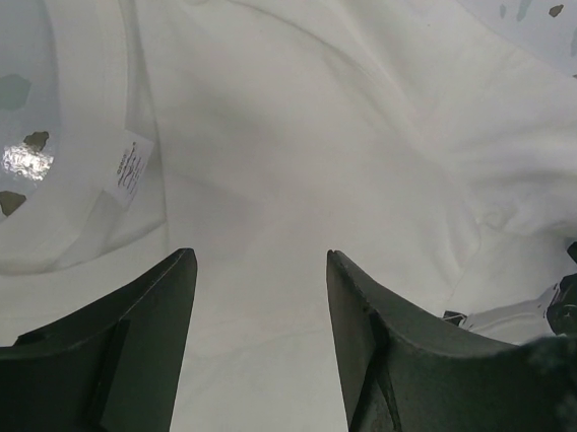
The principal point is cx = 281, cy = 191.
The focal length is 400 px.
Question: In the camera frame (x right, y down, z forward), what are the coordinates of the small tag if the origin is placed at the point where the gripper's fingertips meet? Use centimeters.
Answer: -7.0, -2.6, 4.7

